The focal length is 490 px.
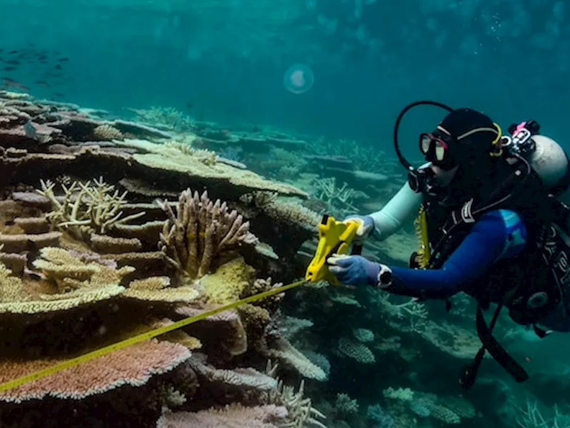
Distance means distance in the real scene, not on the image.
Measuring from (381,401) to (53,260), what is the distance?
247 inches

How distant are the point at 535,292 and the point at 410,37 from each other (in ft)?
130

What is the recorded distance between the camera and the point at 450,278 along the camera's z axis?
2.91 metres

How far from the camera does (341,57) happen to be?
2367 inches

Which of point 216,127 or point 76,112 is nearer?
point 76,112

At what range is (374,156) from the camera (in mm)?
23558

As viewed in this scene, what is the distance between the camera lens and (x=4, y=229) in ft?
11.5

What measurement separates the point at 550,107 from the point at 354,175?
69.8 meters

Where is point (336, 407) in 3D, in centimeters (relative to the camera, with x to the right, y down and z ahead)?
(66, 246, 617)

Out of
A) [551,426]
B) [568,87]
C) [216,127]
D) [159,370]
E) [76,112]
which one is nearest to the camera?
[159,370]

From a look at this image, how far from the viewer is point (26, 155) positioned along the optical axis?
427 cm

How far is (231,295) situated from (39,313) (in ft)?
4.02

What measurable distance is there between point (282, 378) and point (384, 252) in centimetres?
715

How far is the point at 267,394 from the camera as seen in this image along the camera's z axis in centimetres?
318

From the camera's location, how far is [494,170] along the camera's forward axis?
136 inches

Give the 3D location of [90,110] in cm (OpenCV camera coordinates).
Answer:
(-367, -196, 964)

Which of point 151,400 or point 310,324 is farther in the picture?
point 310,324

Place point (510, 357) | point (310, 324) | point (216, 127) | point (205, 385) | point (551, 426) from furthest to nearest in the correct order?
point (216, 127)
point (551, 426)
point (310, 324)
point (510, 357)
point (205, 385)

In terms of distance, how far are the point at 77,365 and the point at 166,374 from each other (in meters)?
0.52

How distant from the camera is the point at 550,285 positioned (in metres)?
3.84

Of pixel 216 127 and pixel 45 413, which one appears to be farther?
pixel 216 127

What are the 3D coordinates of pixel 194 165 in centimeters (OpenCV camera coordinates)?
(-77, -42, 432)

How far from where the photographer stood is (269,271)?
413cm
